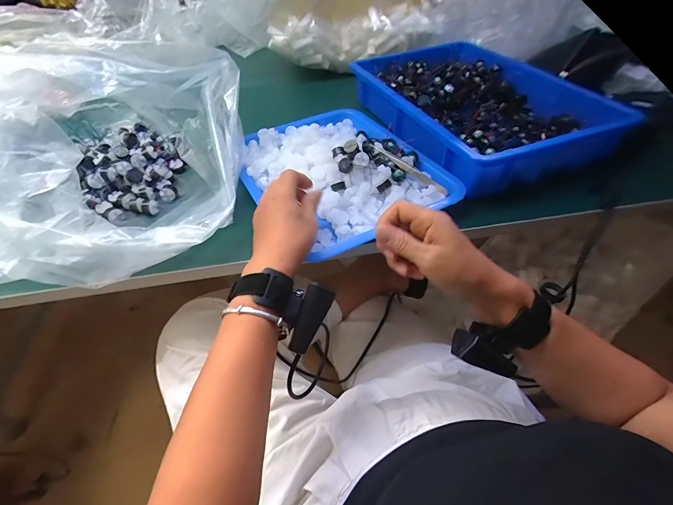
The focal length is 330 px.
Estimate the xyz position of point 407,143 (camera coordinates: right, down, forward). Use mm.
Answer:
(111, -170, 519)

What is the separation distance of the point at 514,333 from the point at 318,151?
35.5cm

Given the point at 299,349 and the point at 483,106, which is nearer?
the point at 299,349

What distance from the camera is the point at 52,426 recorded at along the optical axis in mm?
1014

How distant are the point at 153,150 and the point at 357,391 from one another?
0.50 meters

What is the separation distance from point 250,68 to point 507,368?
91.7 centimetres

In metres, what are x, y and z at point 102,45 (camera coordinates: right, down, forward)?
(-0.276, -0.244, 0.392)

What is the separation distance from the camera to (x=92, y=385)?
43.96 inches

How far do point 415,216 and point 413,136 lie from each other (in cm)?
23.9

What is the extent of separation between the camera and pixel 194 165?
1.690 ft

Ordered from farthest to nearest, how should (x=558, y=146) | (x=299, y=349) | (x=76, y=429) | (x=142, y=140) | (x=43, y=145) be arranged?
(x=76, y=429)
(x=142, y=140)
(x=558, y=146)
(x=43, y=145)
(x=299, y=349)

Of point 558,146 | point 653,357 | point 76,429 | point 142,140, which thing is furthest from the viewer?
point 653,357

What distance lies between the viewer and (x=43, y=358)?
3.395ft

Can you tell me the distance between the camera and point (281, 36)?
0.67 m

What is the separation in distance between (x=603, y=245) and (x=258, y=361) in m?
0.71

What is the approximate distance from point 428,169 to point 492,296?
9.04 inches

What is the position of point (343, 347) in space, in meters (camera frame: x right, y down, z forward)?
(0.013, 0.172, 0.603)

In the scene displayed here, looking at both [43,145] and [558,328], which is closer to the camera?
[558,328]

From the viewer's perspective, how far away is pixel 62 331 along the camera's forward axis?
107.4 cm

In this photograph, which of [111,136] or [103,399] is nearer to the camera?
[111,136]

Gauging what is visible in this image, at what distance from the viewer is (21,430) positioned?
957mm

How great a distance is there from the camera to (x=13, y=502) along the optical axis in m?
0.83

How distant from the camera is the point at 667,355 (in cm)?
116.2
